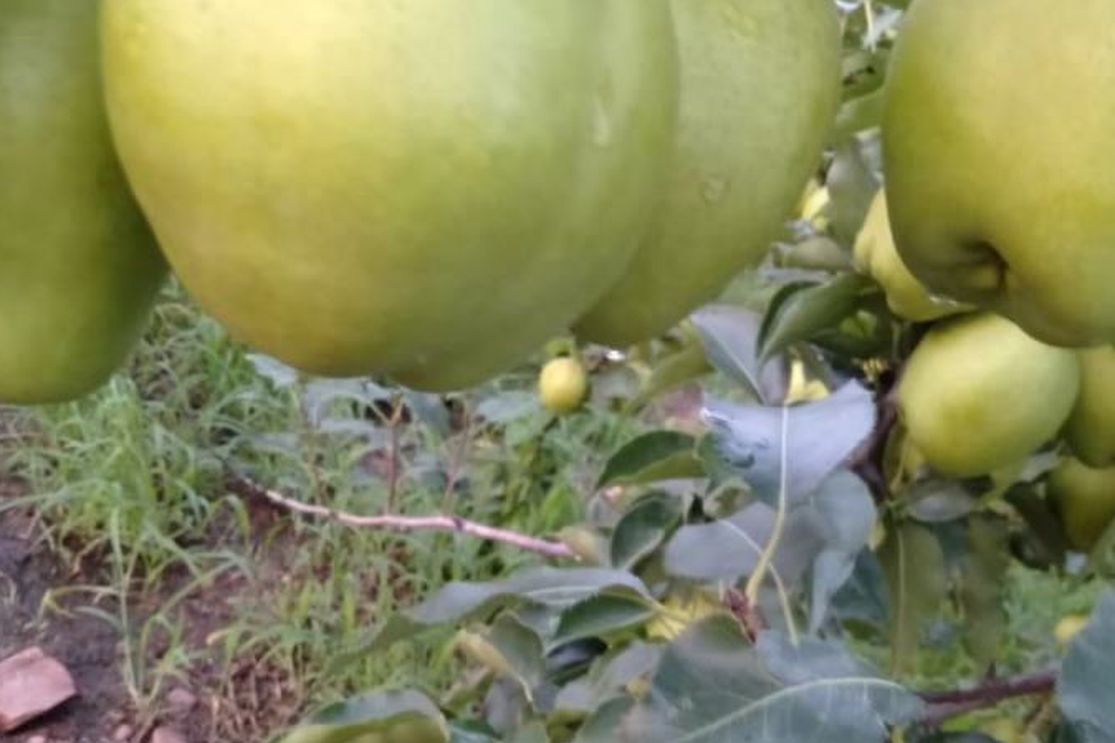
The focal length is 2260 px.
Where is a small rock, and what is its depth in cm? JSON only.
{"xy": [19, 689], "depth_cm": 112.5}
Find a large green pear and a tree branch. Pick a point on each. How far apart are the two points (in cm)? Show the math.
Large green pear: pixel (389, 75), depth ≈ 31.4 cm
Tree branch: pixel (419, 523), depth ≈ 94.7 cm
Gap in the image plane ≈ 11.3 cm
Depth gap = 94.7 - 31.4 = 63.3 cm
Straight-line distance = √(gap in the image plane² + depth gap²) = √(11.3² + 63.3²) = 64.3 cm
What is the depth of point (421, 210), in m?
0.321
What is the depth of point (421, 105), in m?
0.315
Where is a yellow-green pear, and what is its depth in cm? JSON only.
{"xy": [725, 85], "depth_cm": 37.8}
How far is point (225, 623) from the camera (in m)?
1.221
